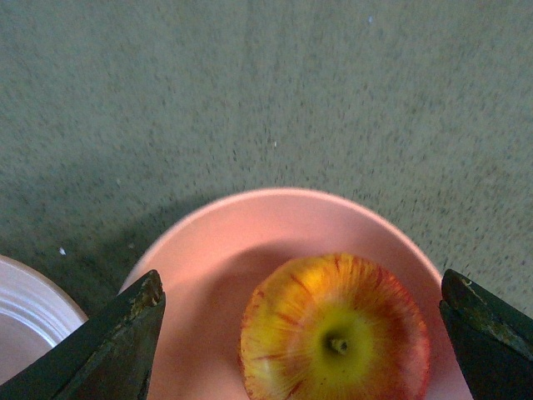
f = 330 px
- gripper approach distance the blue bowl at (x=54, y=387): Not in view
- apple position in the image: (x=335, y=329)
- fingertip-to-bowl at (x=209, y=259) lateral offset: 3.4 cm left
